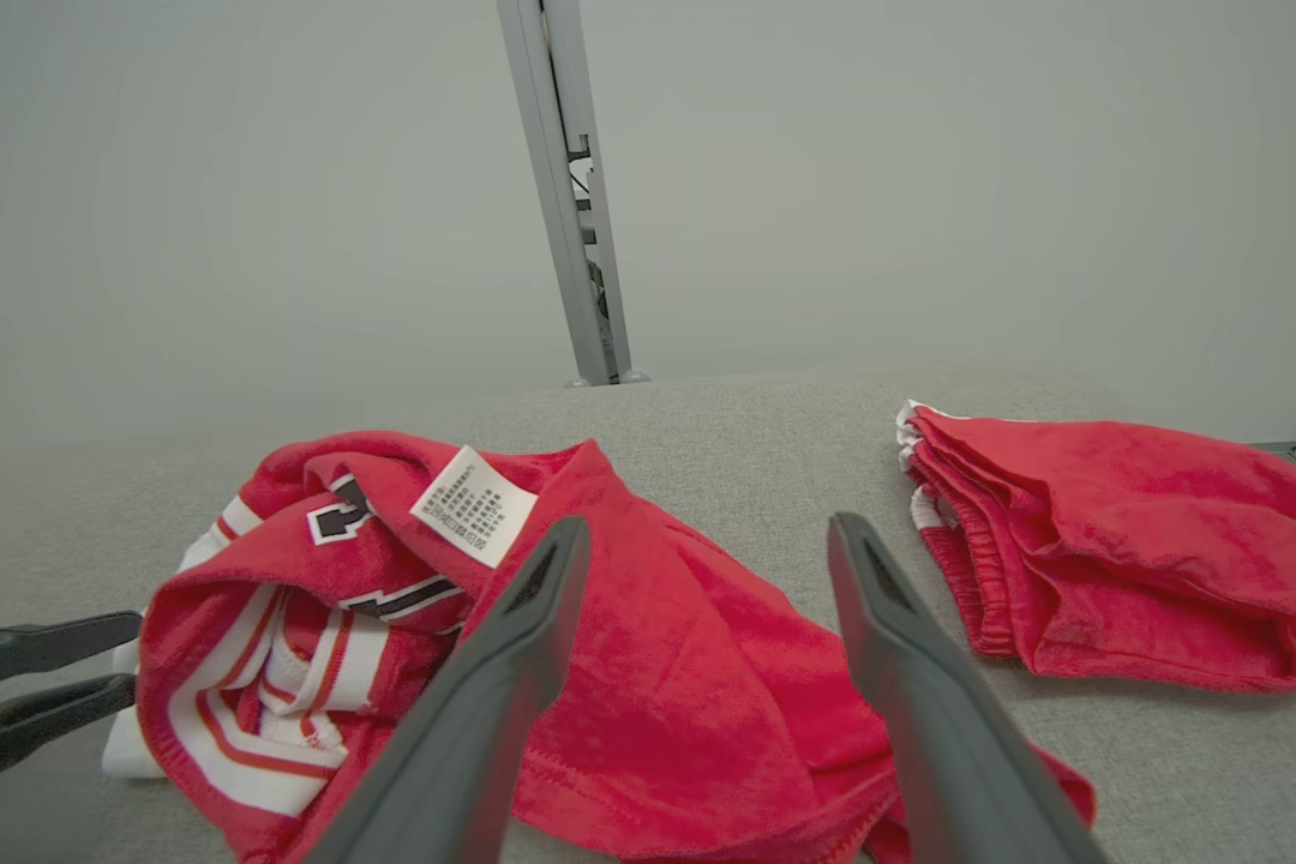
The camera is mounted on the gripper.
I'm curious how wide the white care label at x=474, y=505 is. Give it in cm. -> 2.8
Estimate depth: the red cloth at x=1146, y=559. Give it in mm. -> 196
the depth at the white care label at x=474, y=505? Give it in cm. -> 17.5
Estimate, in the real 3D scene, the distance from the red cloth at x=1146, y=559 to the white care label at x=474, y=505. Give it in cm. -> 21.9
